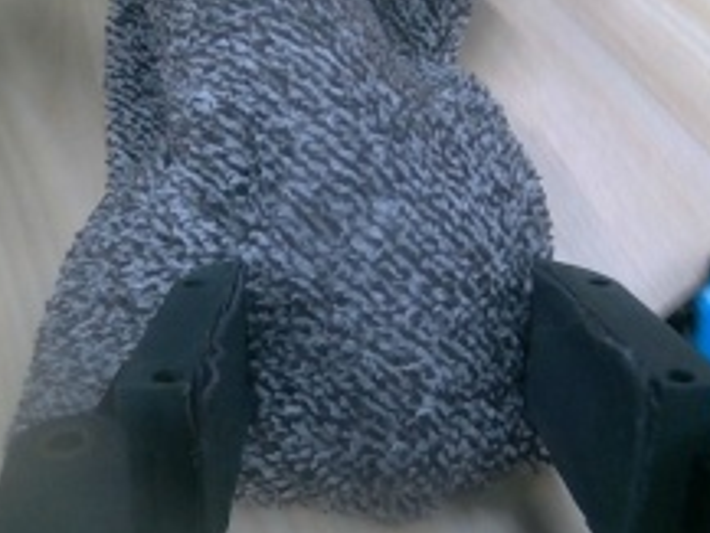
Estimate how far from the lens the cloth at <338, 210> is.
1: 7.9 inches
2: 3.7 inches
2
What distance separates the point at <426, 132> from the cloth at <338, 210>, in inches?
0.7 inches
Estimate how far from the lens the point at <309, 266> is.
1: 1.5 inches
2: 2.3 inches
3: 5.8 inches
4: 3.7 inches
4
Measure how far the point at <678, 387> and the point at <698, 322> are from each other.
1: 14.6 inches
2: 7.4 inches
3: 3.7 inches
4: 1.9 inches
4
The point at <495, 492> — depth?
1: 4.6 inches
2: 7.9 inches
1
